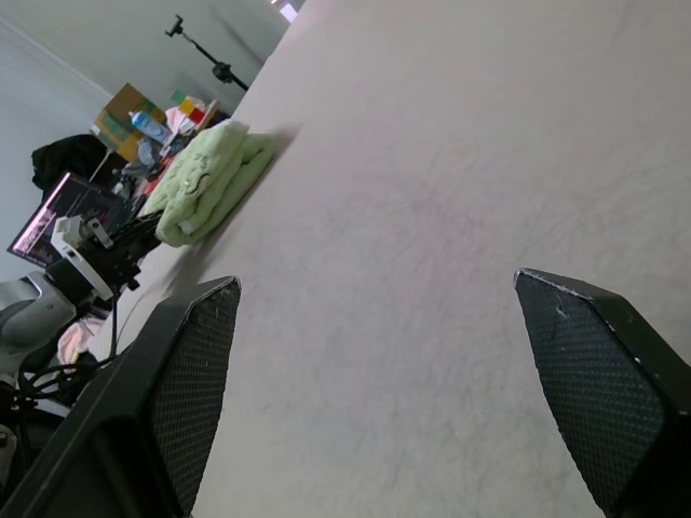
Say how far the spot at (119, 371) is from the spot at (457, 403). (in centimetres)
12 cm.

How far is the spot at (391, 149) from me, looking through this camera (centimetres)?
27 cm.

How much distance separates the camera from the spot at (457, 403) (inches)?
6 in.

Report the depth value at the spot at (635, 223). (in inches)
5 in.

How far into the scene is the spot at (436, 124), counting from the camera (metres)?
0.25 m.

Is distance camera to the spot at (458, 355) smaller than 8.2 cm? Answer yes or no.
No.

